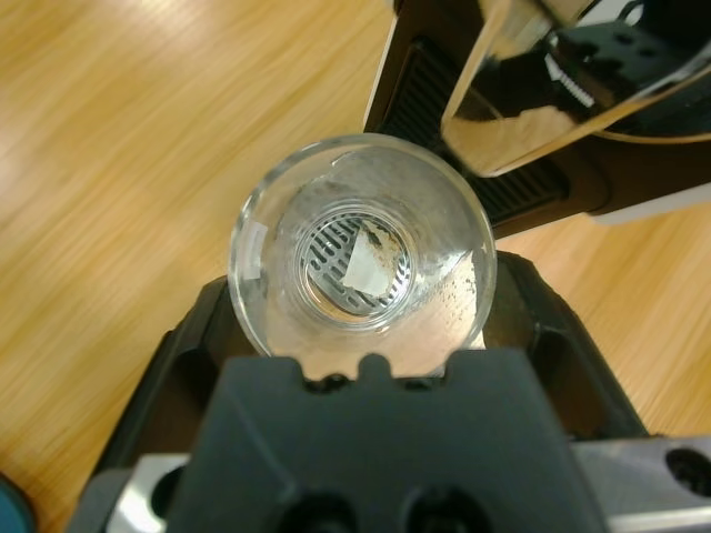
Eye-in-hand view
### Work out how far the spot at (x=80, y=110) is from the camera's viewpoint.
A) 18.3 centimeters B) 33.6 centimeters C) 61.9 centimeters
A) 18.3 centimeters

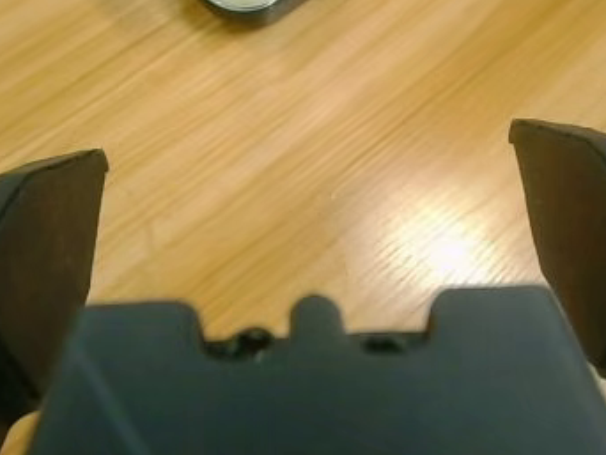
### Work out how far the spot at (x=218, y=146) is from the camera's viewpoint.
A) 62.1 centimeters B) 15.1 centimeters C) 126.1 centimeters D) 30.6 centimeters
D) 30.6 centimeters

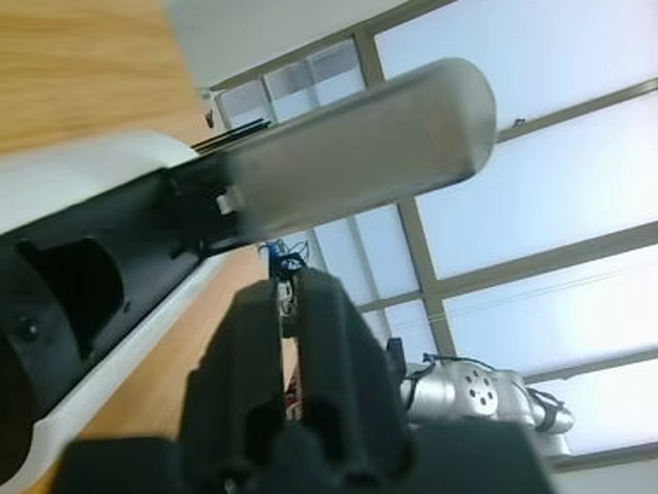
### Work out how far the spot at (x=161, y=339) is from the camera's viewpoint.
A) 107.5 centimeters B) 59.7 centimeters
B) 59.7 centimeters

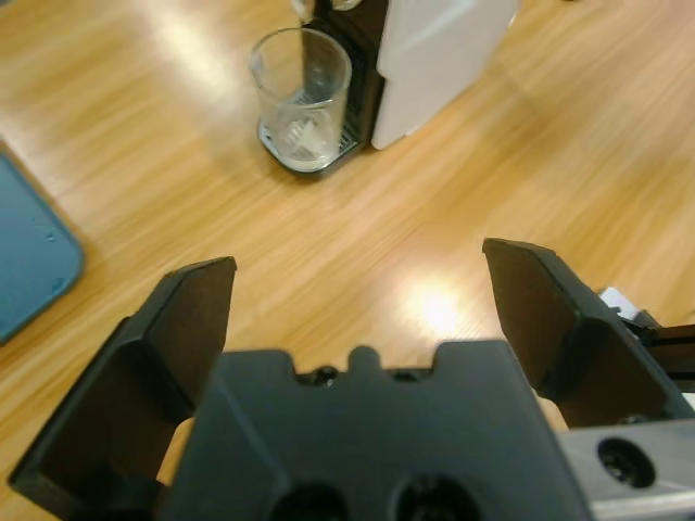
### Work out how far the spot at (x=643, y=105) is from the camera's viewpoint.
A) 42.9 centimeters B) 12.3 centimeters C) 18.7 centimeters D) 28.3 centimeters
A) 42.9 centimeters

